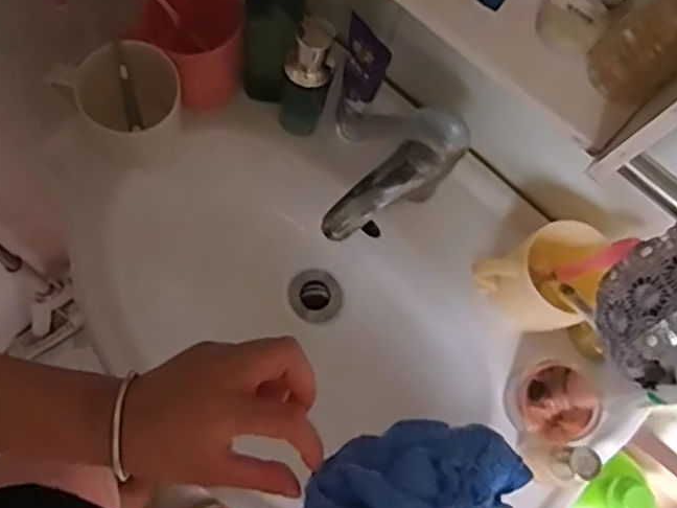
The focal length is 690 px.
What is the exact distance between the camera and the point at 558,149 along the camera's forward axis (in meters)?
0.64

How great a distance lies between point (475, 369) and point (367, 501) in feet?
1.10

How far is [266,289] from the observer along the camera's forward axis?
773 millimetres

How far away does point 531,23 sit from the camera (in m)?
0.46

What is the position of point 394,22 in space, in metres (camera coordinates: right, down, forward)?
(0.049, -0.214, 0.633)

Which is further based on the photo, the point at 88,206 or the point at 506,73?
the point at 88,206

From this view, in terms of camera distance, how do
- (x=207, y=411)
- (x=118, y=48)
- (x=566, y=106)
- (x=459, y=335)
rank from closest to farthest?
(x=207, y=411) < (x=566, y=106) < (x=118, y=48) < (x=459, y=335)

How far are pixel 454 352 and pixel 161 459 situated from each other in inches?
15.58

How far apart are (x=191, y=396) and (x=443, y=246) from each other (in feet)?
1.36

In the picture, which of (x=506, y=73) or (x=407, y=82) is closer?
(x=506, y=73)

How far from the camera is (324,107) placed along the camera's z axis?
693mm

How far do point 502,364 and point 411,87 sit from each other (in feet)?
0.91

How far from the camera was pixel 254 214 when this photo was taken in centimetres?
73.8

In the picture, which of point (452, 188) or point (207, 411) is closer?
point (207, 411)

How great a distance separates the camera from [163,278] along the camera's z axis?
73.1cm

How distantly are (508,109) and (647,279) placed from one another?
10.92 inches

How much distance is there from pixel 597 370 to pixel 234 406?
402mm

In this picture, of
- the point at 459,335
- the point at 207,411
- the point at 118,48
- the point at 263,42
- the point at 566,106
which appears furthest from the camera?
the point at 459,335

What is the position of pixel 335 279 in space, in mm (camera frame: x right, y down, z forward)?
(-6, 27, 781)

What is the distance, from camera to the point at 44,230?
3.619ft

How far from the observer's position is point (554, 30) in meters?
0.46

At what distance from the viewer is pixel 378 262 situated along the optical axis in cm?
76.9

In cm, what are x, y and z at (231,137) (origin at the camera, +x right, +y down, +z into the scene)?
(-11.1, -11.9, 69.1)
